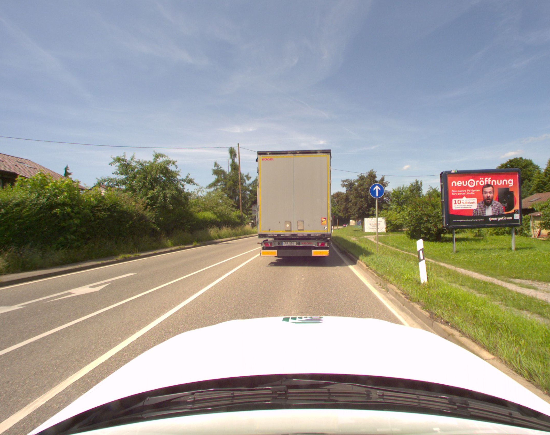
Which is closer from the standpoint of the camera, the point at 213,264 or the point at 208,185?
the point at 213,264

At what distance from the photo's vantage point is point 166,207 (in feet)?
55.7

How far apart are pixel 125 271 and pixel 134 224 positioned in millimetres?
6385

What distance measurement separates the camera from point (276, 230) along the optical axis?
346 inches

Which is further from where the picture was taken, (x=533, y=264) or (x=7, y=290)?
(x=533, y=264)

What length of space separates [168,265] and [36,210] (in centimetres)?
459

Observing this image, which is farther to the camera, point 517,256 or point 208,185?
point 208,185

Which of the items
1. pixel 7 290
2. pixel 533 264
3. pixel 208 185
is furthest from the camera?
pixel 208 185

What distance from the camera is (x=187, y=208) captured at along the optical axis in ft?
64.1

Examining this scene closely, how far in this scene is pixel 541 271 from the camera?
7.27 meters

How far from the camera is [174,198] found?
17377mm

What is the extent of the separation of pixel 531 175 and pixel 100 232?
61.0 m

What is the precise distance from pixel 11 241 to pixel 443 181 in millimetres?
17307

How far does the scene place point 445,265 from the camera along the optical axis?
8.82m

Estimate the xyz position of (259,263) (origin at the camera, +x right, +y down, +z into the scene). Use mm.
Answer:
(-539, 1688, 9426)

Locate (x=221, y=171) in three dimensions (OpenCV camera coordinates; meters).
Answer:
(-8.38, -7.17, 41.14)

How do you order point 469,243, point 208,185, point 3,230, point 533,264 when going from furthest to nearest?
point 208,185, point 469,243, point 3,230, point 533,264

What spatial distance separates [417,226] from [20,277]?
20.5m

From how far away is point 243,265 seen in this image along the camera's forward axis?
9040mm

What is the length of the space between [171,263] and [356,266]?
6986 mm

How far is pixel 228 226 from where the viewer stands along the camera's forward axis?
29263 millimetres

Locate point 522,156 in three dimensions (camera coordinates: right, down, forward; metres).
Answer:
(46.57, -11.33, 42.79)

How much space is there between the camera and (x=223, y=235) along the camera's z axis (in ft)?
79.6
